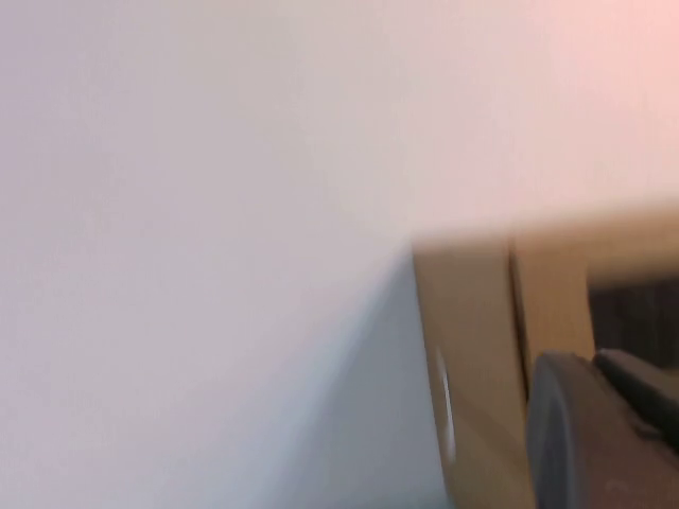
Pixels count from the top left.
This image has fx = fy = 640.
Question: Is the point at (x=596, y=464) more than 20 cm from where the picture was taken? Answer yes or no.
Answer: no

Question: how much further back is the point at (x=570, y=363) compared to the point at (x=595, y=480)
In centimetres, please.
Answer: 3.4 cm

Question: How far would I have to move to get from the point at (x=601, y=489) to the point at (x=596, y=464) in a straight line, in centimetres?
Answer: 0.6 cm

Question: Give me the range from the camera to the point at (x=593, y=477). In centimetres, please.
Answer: 7.7 cm

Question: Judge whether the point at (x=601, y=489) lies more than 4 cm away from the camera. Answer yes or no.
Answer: yes

